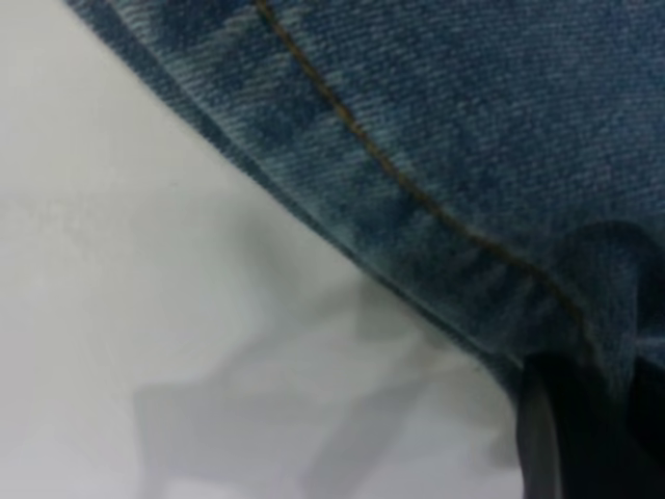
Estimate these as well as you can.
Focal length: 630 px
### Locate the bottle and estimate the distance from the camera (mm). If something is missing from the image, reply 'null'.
null

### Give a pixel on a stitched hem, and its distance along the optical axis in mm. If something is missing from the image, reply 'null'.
(387, 164), 117mm

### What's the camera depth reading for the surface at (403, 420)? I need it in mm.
138mm.

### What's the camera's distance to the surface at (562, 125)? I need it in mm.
114mm.

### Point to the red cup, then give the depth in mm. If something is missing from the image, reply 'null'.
null

